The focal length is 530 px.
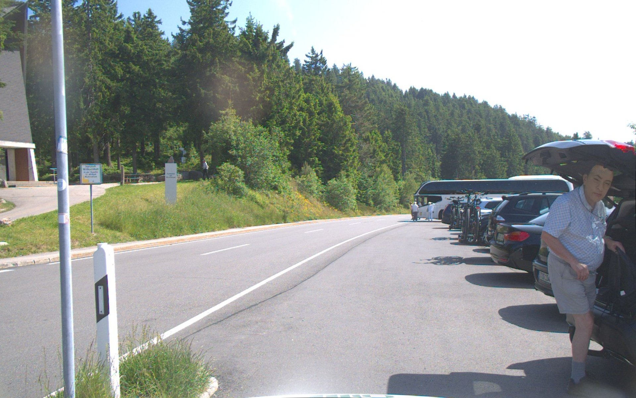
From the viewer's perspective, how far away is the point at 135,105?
60060 mm

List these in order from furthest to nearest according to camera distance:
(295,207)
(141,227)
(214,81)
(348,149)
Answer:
(348,149)
(214,81)
(295,207)
(141,227)

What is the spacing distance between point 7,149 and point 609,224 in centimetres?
4509

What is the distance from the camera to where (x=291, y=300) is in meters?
8.03

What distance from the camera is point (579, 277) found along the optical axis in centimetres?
419

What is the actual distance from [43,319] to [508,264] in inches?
297

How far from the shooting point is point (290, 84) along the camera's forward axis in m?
58.2

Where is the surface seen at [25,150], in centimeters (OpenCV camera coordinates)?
(-2314, -337, 4160)

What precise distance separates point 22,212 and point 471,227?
21764mm

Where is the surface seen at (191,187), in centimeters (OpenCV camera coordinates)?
(-983, -57, 3984)

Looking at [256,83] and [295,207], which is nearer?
[295,207]

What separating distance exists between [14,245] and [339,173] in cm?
5631

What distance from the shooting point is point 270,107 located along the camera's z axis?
54522 mm

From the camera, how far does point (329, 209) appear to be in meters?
61.8

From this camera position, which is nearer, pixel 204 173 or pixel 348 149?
pixel 204 173

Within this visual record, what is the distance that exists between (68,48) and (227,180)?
1504 inches

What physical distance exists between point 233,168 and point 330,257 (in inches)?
1088

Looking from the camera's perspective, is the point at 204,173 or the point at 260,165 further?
the point at 204,173

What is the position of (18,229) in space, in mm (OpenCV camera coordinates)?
(-11225, 1189, 19662)

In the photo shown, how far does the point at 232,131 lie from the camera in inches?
1832

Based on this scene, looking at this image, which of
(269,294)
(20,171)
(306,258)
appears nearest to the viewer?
(269,294)

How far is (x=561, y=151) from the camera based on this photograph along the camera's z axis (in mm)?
4344

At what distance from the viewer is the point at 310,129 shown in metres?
72.5
